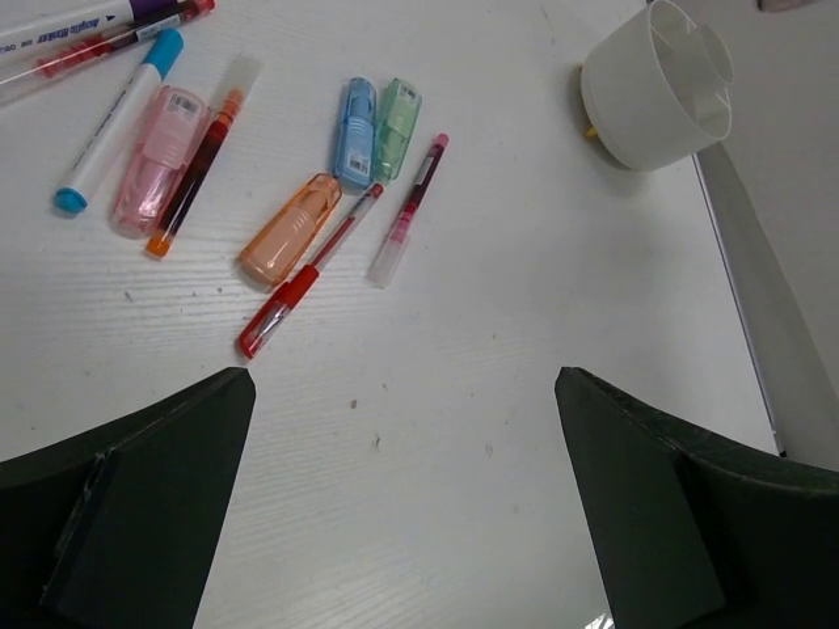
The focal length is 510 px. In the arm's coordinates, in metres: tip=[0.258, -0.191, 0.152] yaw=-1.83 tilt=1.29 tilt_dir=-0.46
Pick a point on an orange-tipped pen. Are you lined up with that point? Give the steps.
Orange-tipped pen: at (198, 163)
Where the gripper would land, going straight down: (249, 432)
Error right in the picture: about -0.048 m
Error up in the picture: about 0.136 m
Picture right, in the arm's axes = (cos(yaw), sin(yaw)) = (cos(-1.83), sin(-1.83)) = (-0.256, -0.967)
Picture up, in the arm's axes = (-sin(yaw), cos(yaw)) = (0.967, -0.256)
Move = error right * picture right + error up * picture up = -0.048 * (-0.256, -0.967) + 0.136 * (0.967, -0.256) = (0.144, 0.012) m
New position = tip + move = (0.258, -0.191) + (0.144, 0.012) = (0.402, -0.179) m
Length of the move = sqrt(0.144^2 + 0.012^2) = 0.144 m
Lined up (within 0.02 m)? 0.144 >= 0.02, so no
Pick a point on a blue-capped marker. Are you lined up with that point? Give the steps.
Blue-capped marker: at (112, 125)
Where the gripper would land, going straight down: (249, 432)
Error right in the picture: about -0.089 m
Error up in the picture: about 0.140 m
Picture right, in the arm's axes = (cos(yaw), sin(yaw)) = (cos(-1.83), sin(-1.83)) = (-0.256, -0.967)
Picture up, in the arm's axes = (-sin(yaw), cos(yaw)) = (0.967, -0.256)
Move = error right * picture right + error up * picture up = -0.089 * (-0.256, -0.967) + 0.140 * (0.967, -0.256) = (0.158, 0.050) m
New position = tip + move = (0.258, -0.191) + (0.158, 0.050) = (0.416, -0.141) m
Length of the move = sqrt(0.158^2 + 0.050^2) = 0.166 m
Lined up (within 0.02 m)? 0.166 >= 0.02, so no
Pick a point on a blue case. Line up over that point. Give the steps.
Blue case: at (355, 131)
Where the gripper would land, going straight down: (249, 432)
Error right in the picture: about 0.042 m
Error up in the picture: about 0.194 m
Picture right, in the arm's axes = (cos(yaw), sin(yaw)) = (cos(-1.83), sin(-1.83)) = (-0.256, -0.967)
Picture up, in the arm's axes = (-sin(yaw), cos(yaw)) = (0.967, -0.256)
Move = error right * picture right + error up * picture up = 0.042 * (-0.256, -0.967) + 0.194 * (0.967, -0.256) = (0.177, -0.090) m
New position = tip + move = (0.258, -0.191) + (0.177, -0.090) = (0.435, -0.281) m
Length of the move = sqrt(0.177^2 + (-0.090)^2) = 0.199 m
Lined up already (within 0.02 m)? 0.199 >= 0.02, so no
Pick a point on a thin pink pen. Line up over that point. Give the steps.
Thin pink pen: at (409, 211)
Where the gripper would land, going straight down: (249, 432)
Error right in the picture: about 0.089 m
Error up in the picture: about 0.155 m
Picture right, in the arm's axes = (cos(yaw), sin(yaw)) = (cos(-1.83), sin(-1.83)) = (-0.256, -0.967)
Picture up, in the arm's axes = (-sin(yaw), cos(yaw)) = (0.967, -0.256)
Move = error right * picture right + error up * picture up = 0.089 * (-0.256, -0.967) + 0.155 * (0.967, -0.256) = (0.127, -0.126) m
New position = tip + move = (0.258, -0.191) + (0.127, -0.126) = (0.385, -0.317) m
Length of the move = sqrt(0.127^2 + (-0.126)^2) = 0.179 m
Lined up already (within 0.02 m)? 0.179 >= 0.02, so no
